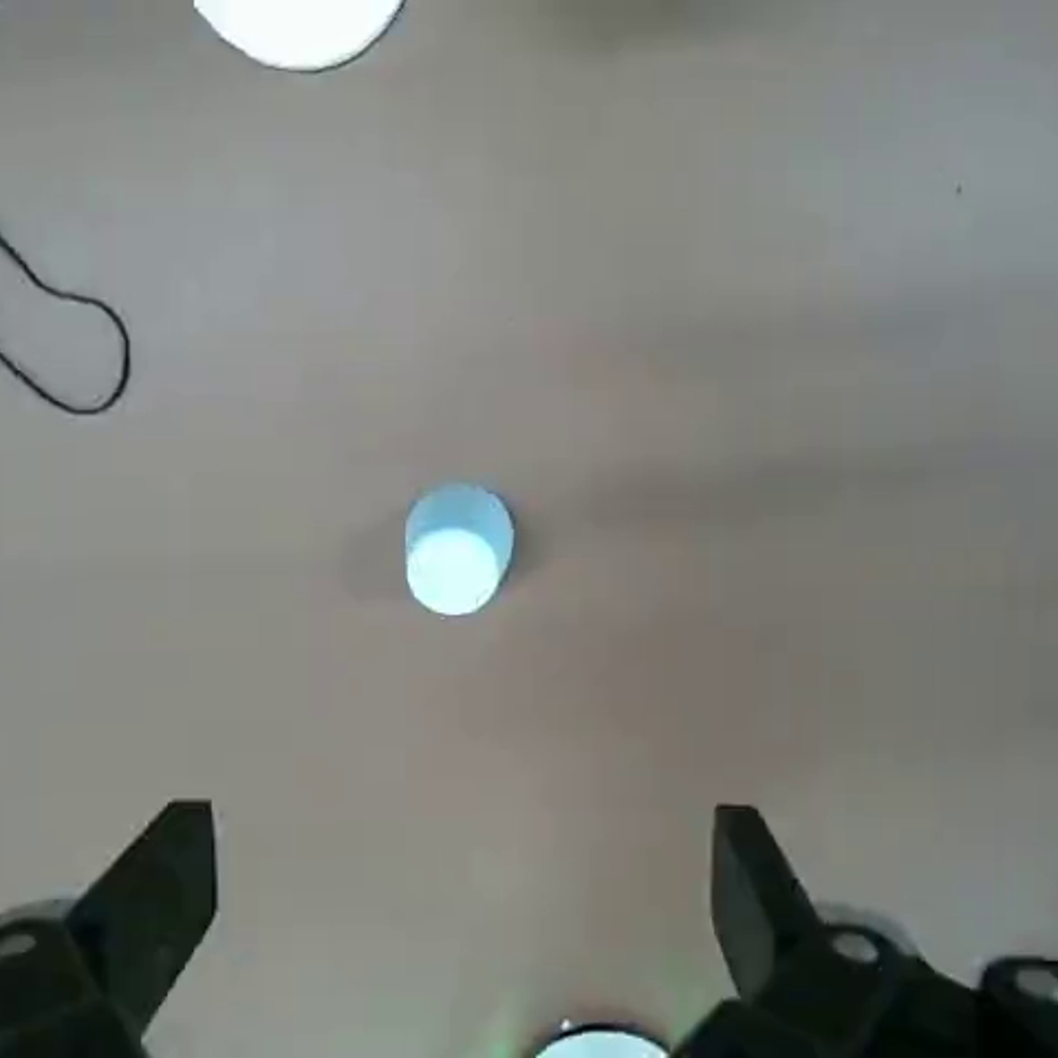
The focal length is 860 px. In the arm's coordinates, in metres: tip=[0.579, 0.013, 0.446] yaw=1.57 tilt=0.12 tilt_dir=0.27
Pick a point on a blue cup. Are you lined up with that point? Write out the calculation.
Blue cup: at (457, 549)
Where the gripper would land: (492, 457)
Error right in the image: about -0.021 m
Error up in the image: about -0.044 m
Image right, in the arm's axes = (cos(yaw), sin(yaw)) = (cos(1.57), sin(1.57)) = (0.001, 1.000)
Image up, in the arm's axes = (-sin(yaw), cos(yaw)) = (-1.000, 0.001)
Move = error right * image right + error up * image up = -0.021 * (0.001, 1.000) + (-0.044) * (-1.000, 0.001) = (0.044, -0.021) m
Goal = tip + move = (0.579, 0.013) + (0.044, -0.021) = (0.623, -0.008) m
Length of the move = sqrt(0.044^2 + (-0.021)^2) = 0.049 m
Lined up (within 0.02 m)? 0.049 >= 0.02, so no
